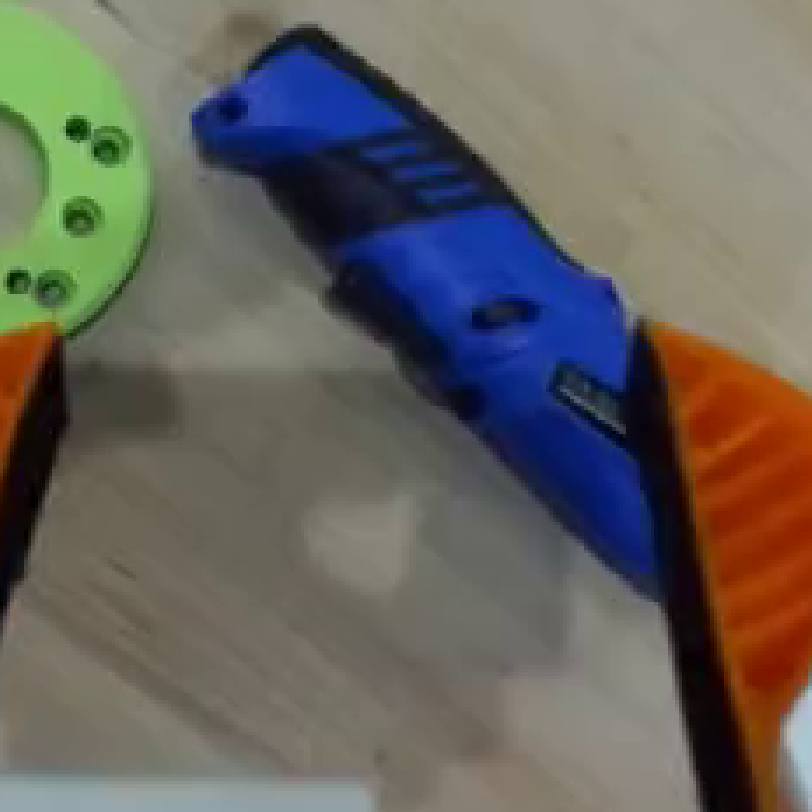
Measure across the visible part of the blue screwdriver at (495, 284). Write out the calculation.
Physical size ≈ 4.7 cm
Endpoints: (410, 372), (544, 234)
Apparent size = √((544 - 410)² + (372 - 234)²) = 192 px
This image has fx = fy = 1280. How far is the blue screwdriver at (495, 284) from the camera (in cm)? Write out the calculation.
Depth = focal length · physical size / apparent size = 1280 · 4.7 / 192 = 31.3 cm
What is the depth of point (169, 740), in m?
0.327
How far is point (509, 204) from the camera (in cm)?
31.4
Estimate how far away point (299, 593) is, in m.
0.336
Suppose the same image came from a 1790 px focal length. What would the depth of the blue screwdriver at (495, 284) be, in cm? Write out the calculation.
Depth = focal length · physical size / apparent size = 1790 · 4.7 / 192 = 43.8 cm
